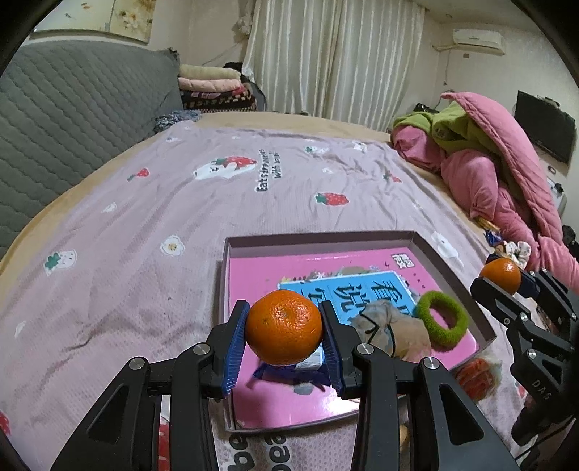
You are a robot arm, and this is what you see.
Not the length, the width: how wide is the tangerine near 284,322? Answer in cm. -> around 3.7 cm
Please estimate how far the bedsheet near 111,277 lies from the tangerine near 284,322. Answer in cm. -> around 25.9 cm
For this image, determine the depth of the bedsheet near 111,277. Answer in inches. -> around 8.8 in
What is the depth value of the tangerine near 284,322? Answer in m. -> around 0.094 m
